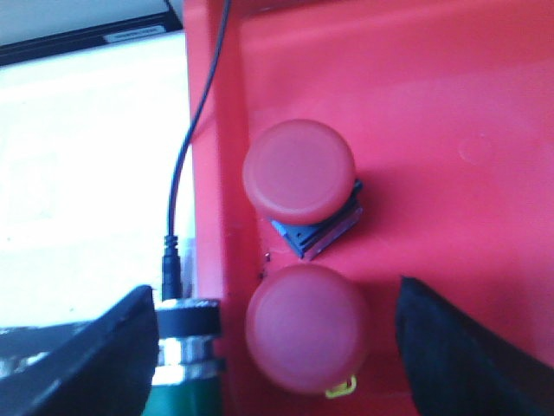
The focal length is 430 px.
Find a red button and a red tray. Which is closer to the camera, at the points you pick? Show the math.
Red button: at (299, 173), depth ≈ 14.3 cm
Red tray: at (435, 88), depth ≈ 22.6 cm
Compare the depths: 14.3 < 22.6
Closer: red button
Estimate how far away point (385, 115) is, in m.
0.227
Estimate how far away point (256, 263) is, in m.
0.211
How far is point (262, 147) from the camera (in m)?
0.148
